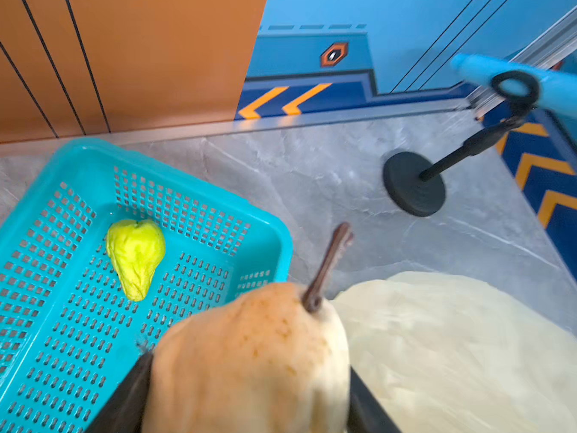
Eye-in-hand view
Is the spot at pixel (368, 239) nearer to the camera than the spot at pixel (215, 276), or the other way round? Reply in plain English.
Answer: In this photo, of the spot at pixel (215, 276) and the spot at pixel (368, 239), the one closer to the camera is the spot at pixel (215, 276).
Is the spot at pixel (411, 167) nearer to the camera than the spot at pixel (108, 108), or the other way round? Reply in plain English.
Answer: In this photo, of the spot at pixel (108, 108) and the spot at pixel (411, 167), the one closer to the camera is the spot at pixel (108, 108).
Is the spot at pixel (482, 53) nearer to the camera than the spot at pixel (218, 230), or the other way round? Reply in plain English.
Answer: In this photo, of the spot at pixel (218, 230) and the spot at pixel (482, 53), the one closer to the camera is the spot at pixel (218, 230).
